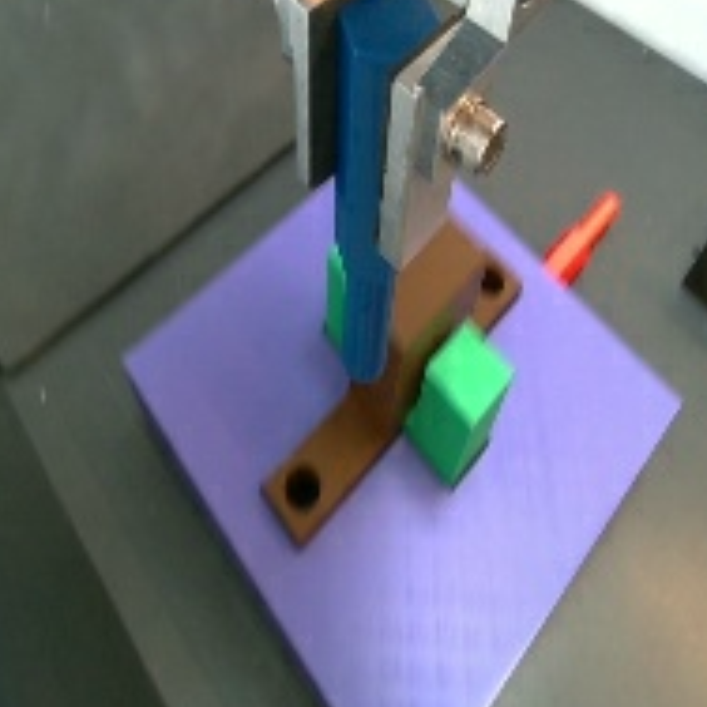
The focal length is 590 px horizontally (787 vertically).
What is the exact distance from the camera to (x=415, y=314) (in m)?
0.261

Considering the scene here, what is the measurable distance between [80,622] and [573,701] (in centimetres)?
26.0

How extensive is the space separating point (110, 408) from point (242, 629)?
0.140 metres

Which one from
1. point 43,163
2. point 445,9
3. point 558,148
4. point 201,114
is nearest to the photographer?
point 43,163

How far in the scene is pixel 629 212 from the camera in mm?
478

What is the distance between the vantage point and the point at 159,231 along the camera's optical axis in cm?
42.5

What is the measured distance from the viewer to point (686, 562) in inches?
14.33

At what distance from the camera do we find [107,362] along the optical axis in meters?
0.394

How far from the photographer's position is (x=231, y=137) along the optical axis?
0.446 m

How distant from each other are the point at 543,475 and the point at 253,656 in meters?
0.173

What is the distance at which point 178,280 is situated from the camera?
42.6 centimetres

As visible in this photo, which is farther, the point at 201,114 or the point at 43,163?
the point at 201,114

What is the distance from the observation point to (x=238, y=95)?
44.6 centimetres

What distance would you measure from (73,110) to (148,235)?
80 millimetres

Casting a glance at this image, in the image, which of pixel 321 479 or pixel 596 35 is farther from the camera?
pixel 596 35

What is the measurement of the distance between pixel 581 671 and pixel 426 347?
17.1 centimetres

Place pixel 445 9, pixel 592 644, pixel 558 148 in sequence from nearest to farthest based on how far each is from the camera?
1. pixel 592 644
2. pixel 558 148
3. pixel 445 9

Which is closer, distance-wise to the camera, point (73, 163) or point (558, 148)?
point (73, 163)

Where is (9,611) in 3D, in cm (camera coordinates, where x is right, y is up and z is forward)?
(-14.5, -8.1, 24.5)

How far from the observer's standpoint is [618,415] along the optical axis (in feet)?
1.113

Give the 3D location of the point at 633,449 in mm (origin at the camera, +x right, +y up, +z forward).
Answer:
(154, -39, 332)

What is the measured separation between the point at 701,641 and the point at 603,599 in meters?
0.055

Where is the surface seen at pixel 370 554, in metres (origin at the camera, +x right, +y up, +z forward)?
(0.008, -0.075, 0.298)
